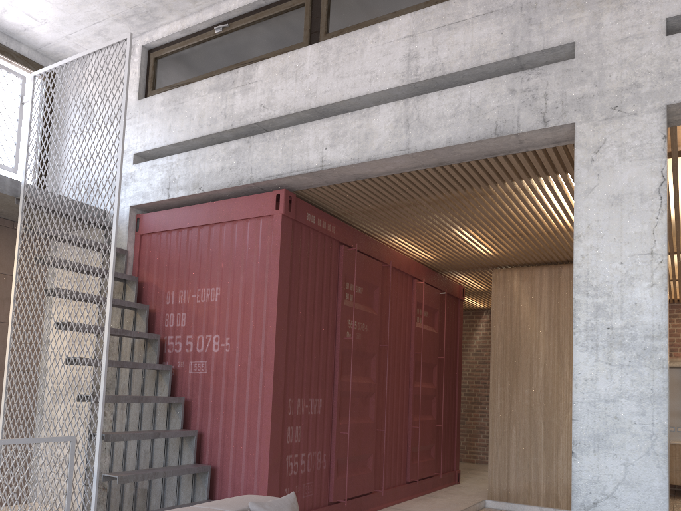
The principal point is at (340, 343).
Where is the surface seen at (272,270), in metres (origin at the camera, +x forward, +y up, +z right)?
(5.11, 0.64, -0.59)

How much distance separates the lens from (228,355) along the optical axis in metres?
5.32

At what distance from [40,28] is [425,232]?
15.2 feet

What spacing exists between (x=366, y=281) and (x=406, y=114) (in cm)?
225

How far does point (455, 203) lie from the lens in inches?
221

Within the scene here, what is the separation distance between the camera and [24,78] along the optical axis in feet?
17.8

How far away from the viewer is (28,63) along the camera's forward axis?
650 centimetres

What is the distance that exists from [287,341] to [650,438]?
9.77ft

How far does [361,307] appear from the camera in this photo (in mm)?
6363

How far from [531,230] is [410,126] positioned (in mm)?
2441

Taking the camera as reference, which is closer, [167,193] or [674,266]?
[167,193]

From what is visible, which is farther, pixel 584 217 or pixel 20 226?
pixel 20 226

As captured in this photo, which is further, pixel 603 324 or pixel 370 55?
pixel 370 55

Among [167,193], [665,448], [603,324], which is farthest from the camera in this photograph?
[167,193]

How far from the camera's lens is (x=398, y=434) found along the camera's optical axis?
7244 millimetres

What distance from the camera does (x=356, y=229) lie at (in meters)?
6.28

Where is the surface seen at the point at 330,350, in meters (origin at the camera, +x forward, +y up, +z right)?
(5.86, -0.07, -0.10)

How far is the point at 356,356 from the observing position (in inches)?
247

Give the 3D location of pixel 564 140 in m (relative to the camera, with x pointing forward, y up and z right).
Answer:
(4.09, 1.42, 1.57)

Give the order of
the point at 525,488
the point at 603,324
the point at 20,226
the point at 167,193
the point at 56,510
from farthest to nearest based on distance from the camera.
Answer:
the point at 525,488, the point at 167,193, the point at 20,226, the point at 56,510, the point at 603,324

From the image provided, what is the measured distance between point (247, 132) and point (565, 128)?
2.89m

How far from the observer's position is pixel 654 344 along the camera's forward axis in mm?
3463

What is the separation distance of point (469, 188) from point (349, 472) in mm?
3071
